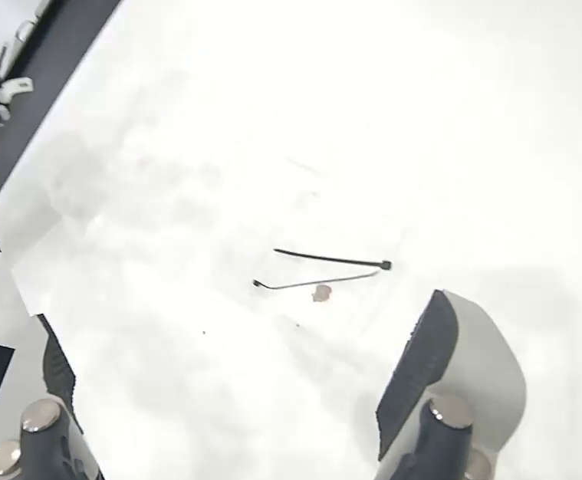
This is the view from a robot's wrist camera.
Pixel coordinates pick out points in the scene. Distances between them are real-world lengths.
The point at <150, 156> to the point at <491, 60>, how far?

That's roughly 28.4 cm.

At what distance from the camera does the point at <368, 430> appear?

Its depth is about 21.2 cm.

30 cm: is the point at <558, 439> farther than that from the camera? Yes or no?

no

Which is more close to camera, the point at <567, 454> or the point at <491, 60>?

Should be the point at <567, 454>.

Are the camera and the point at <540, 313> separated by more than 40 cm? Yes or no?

no

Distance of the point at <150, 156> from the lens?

Looks like 35.0 cm.

